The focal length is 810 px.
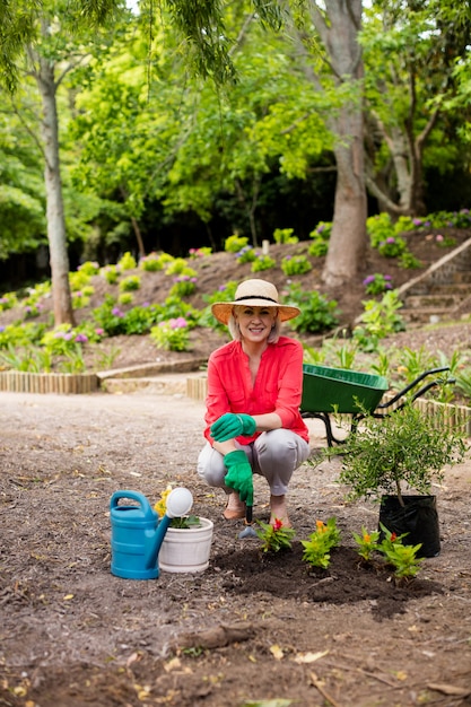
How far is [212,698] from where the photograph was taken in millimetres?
2246

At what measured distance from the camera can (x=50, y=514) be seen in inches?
155

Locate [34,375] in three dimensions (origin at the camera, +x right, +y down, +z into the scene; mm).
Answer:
(-2467, 270, 9969)

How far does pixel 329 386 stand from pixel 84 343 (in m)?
7.12

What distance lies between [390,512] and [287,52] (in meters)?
9.57

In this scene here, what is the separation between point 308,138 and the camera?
1226 centimetres

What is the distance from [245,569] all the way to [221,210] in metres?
21.3

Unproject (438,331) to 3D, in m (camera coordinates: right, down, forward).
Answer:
(2.34, -0.25, 9.34)

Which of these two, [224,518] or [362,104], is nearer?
[224,518]

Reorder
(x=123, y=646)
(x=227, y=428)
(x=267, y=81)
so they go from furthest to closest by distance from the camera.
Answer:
(x=267, y=81) → (x=227, y=428) → (x=123, y=646)

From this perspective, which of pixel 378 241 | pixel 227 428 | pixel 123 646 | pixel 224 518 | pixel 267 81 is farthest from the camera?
pixel 378 241

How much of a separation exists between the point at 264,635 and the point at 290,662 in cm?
20

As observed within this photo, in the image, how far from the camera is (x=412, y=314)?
37.2 ft

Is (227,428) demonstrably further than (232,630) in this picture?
Yes

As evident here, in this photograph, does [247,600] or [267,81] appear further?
[267,81]

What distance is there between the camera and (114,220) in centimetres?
2642

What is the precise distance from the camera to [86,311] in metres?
13.6

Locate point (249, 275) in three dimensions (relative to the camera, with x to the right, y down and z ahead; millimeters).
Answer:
(223, -1292, 13375)

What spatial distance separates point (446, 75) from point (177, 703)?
32.4 feet

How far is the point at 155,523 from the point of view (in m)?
3.13

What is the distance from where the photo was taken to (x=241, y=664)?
2.44 meters

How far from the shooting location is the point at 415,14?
7352 millimetres

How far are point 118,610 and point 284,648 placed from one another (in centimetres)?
64
